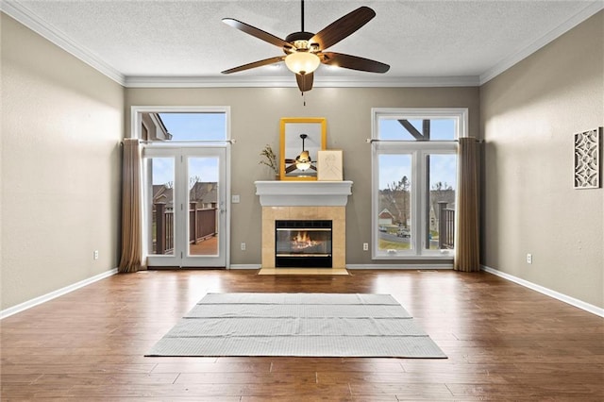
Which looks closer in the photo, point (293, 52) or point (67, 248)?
point (293, 52)

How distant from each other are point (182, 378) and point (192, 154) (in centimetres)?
437

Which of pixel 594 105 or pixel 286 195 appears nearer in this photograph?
pixel 594 105

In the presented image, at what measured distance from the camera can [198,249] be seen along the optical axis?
20.3 ft

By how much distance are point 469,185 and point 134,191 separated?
198 inches

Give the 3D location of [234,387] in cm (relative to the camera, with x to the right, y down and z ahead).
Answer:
(-38, 104, 219)

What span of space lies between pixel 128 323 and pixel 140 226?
9.23ft

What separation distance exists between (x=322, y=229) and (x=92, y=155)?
3.38m

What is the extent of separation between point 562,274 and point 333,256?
9.64 feet

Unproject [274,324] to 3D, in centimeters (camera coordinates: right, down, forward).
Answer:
(-23, 102, 325)

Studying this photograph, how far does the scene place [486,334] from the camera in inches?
120

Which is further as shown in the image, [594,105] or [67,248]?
[67,248]

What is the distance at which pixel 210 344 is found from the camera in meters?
2.78

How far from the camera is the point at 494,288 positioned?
470cm

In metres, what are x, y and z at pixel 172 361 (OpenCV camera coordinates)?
(-0.84, 1.04, 2.53)

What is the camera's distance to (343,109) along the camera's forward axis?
612cm

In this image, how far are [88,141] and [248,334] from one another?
3.59 m

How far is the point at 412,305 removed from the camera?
12.8 feet

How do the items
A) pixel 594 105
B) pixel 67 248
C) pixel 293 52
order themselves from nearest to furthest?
pixel 293 52 < pixel 594 105 < pixel 67 248

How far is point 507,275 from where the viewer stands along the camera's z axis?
209 inches

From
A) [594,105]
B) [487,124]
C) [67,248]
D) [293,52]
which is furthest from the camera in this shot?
[487,124]

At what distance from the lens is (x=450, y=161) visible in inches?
244

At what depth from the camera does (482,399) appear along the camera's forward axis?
2059 mm
